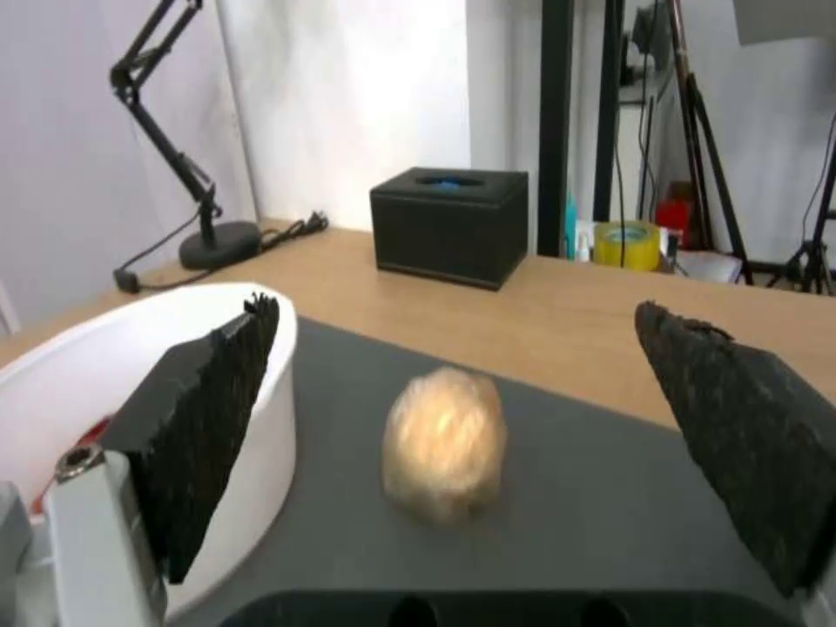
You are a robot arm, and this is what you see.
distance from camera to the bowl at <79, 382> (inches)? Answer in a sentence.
The bowl at <79, 382> sits 13.8 inches from the camera.
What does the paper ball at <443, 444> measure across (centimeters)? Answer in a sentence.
Width-wise, the paper ball at <443, 444> comes in at 8.6 centimeters.
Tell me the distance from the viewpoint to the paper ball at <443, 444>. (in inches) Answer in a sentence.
Seen from the camera, the paper ball at <443, 444> lies at a depth of 11.1 inches.
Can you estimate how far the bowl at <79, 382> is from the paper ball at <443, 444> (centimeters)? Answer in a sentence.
The distance from the paper ball at <443, 444> to the bowl at <79, 382> is 30.9 centimeters.
